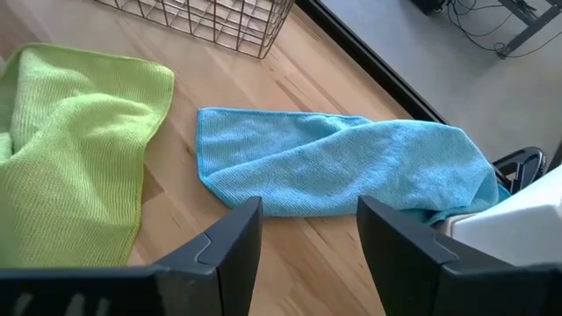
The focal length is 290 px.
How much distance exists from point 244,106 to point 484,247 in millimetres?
273

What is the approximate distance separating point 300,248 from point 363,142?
0.13 m

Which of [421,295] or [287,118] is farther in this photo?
[287,118]

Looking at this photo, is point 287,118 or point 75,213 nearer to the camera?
point 75,213

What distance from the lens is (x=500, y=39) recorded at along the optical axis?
254.6 cm

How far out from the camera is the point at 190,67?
0.33 metres

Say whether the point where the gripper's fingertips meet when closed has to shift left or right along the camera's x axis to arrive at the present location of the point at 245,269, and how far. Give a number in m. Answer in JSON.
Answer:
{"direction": "left", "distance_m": 0.021}

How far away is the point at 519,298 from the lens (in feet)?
0.14

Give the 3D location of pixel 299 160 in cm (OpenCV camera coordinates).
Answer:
(1.5, 0.1, 29.0)

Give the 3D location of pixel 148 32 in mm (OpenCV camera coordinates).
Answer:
(-160, -149, 332)

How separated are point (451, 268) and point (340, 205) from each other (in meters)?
0.22

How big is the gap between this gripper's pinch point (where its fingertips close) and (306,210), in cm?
16.1

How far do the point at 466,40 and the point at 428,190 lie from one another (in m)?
2.73

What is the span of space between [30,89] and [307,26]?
0.34 meters

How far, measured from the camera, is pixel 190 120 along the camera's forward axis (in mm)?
293

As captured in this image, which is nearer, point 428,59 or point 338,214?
point 338,214

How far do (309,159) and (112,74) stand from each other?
221mm

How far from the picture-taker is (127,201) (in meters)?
0.23

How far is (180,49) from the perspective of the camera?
33.4cm

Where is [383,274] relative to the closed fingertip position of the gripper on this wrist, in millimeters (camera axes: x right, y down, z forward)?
(19, 16, -25)

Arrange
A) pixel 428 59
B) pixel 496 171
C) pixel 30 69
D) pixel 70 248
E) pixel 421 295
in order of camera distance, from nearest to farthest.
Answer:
pixel 421 295 < pixel 70 248 < pixel 30 69 < pixel 496 171 < pixel 428 59

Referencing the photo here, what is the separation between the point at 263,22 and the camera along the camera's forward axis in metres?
0.40

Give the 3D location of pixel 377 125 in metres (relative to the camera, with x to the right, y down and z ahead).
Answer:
(0.105, -0.038, 0.323)

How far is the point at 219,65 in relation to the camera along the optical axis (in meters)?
0.34

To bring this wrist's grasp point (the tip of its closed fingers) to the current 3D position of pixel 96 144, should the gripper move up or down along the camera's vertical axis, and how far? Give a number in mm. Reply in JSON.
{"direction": "up", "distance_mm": 31}

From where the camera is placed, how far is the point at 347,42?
0.42m

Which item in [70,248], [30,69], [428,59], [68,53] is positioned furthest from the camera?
[428,59]
